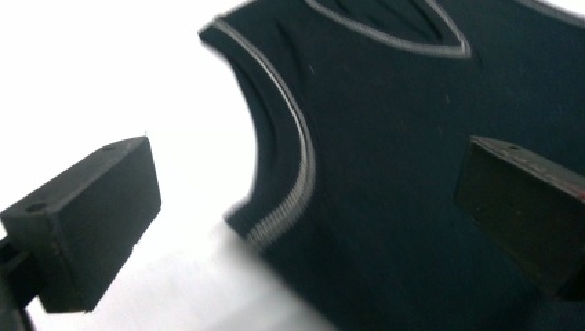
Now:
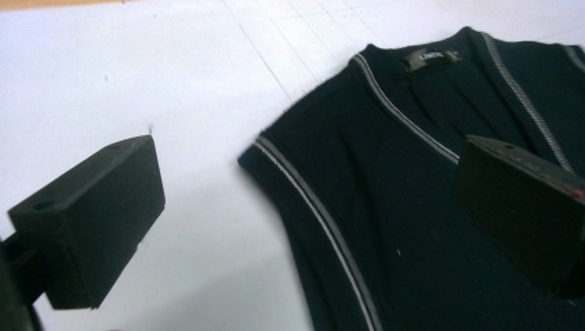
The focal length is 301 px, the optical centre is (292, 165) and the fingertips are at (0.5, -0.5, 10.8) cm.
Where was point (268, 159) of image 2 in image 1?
[225, 33]
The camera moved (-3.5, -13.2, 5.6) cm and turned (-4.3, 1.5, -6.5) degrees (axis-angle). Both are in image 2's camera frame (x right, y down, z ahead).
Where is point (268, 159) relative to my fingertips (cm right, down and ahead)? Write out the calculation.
Match in image 1: (225, 33)
Lens distortion: small
With the camera's turn undone = (225, 33) rotated by (4.3, -1.5, 6.5) degrees = (231, -3)
Shift in y = -3 - 159 = -162 px
Pixels from centre = -3 - 165 = -168 px
Depth = (focal length * move down - pixels from centre * move ahead) / shift = (301 * (-13.2) - (-168) * 5.6) / (-162) = (-3973.2 - (-940.8)) / (-162) = -3032.4 / (-162) = 18.7 cm
Right of the camera = (x - centre x) * depth / focal length = (268 - 292) * 18.7 / 301 = -1.5 cm
Down from the camera = (y - centre y) * depth / focal length = (159 - 165) * 18.7 / 301 = -0.4 cm
From the fingertips = (right, down, depth) - fingertips = (-1.5, -0.4, 18.7) - (0.5, -0.5, 10.8) = (-2.0, 0.1, 7.9) cm
Would closing now pinch that exact spot? no
